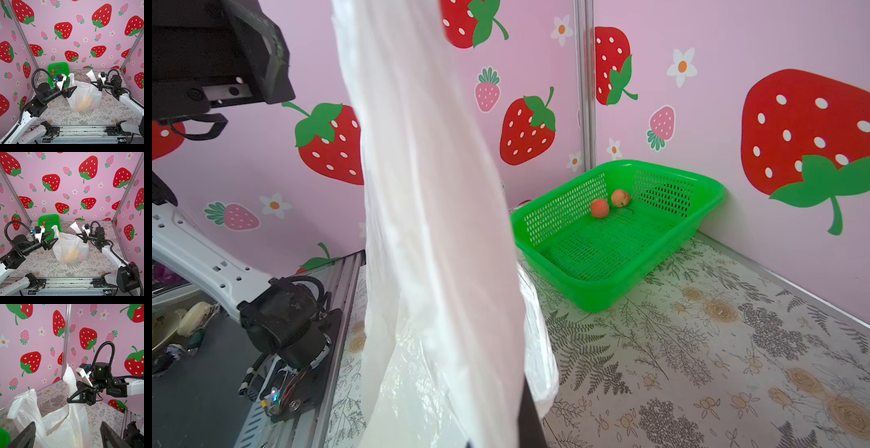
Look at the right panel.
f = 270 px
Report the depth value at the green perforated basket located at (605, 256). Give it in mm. 548mm
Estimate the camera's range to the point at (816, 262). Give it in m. 0.408m
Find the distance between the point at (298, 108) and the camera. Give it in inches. 22.8in
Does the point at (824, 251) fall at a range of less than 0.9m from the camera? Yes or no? yes
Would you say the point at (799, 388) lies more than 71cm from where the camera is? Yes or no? no
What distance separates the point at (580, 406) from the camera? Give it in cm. 34.7cm
